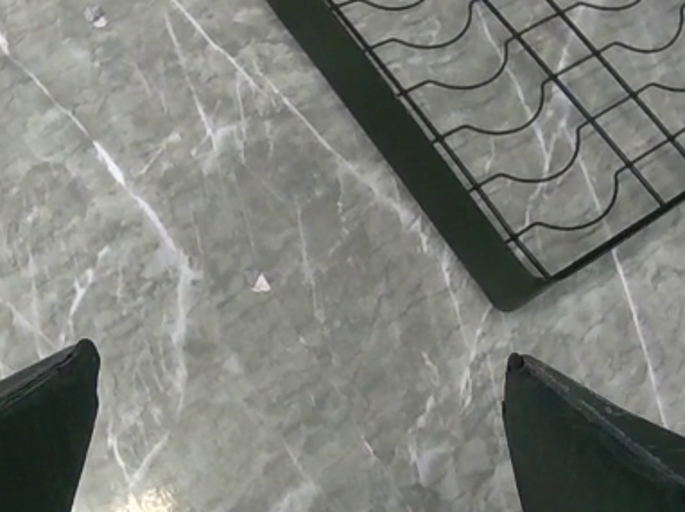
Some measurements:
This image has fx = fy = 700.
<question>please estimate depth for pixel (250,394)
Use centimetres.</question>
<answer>~36.1 cm</answer>
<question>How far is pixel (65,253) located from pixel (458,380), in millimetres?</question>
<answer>~223 mm</answer>
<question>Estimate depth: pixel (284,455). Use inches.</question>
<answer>~13.9 in</answer>
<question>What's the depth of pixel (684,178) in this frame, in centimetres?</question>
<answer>~43.7 cm</answer>
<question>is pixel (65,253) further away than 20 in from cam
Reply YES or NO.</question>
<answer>NO</answer>
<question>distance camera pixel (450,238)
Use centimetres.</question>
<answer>~38.3 cm</answer>
